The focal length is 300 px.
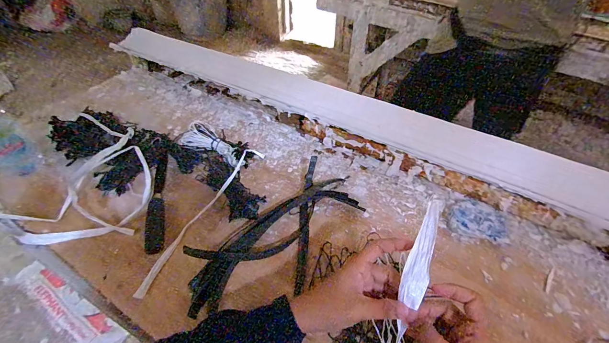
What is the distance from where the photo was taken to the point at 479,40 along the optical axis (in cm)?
94.1

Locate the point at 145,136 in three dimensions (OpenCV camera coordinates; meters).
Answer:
(-0.300, -0.066, 0.562)

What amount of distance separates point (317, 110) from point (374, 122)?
4.64 inches

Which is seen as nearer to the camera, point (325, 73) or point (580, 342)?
point (580, 342)

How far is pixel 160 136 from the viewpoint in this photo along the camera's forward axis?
1.914ft

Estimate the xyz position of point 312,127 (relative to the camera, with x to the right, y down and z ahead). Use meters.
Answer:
(0.017, -0.092, 0.621)

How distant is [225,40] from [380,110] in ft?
7.946

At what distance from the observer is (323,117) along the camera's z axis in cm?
60.6

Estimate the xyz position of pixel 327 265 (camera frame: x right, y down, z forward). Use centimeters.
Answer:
(3.4, 13.8, 43.9)

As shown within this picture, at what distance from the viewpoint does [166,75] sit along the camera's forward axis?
2.601ft

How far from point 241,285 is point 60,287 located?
1.087 metres

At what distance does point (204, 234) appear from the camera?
1.529 feet

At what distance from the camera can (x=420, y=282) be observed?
0.311 meters

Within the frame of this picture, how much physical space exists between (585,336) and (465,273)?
0.149 metres

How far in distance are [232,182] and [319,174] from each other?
0.165 metres

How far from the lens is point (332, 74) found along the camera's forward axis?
7.810 feet

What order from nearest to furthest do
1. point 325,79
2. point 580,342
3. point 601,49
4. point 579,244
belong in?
point 580,342 → point 579,244 → point 601,49 → point 325,79

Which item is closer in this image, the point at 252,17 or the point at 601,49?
the point at 601,49

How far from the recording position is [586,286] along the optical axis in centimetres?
43.4

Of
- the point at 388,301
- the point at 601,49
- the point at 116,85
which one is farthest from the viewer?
the point at 601,49

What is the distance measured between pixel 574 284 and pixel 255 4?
8.890 ft

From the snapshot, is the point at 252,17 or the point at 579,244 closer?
the point at 579,244

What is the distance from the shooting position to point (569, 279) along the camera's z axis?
44.1 cm
